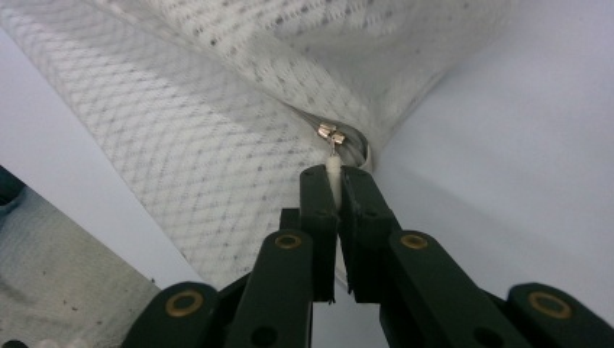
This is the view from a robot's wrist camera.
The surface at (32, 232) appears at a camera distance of 23.4 centimetres.
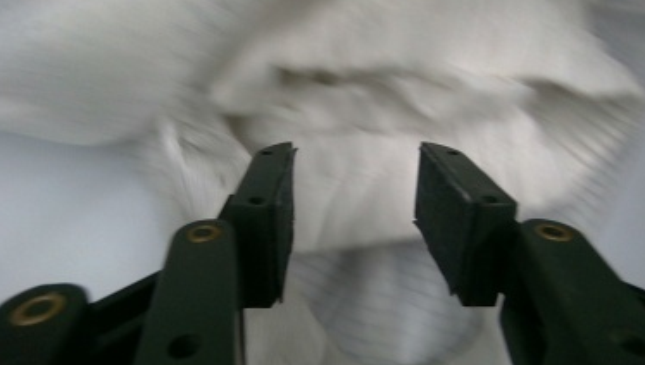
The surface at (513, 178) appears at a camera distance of 16.6 centimetres.
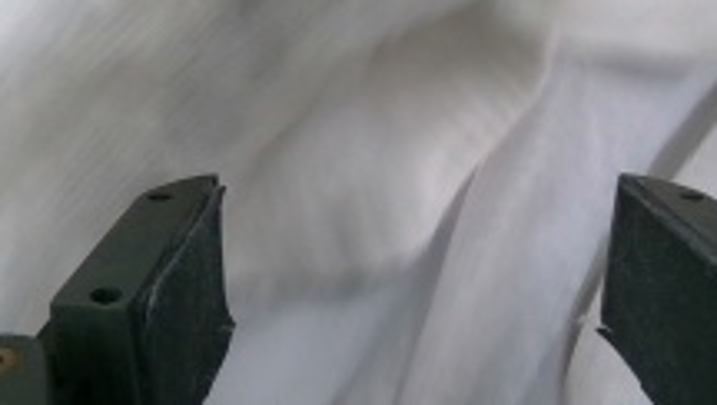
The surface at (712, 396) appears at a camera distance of 7.2 centimetres.
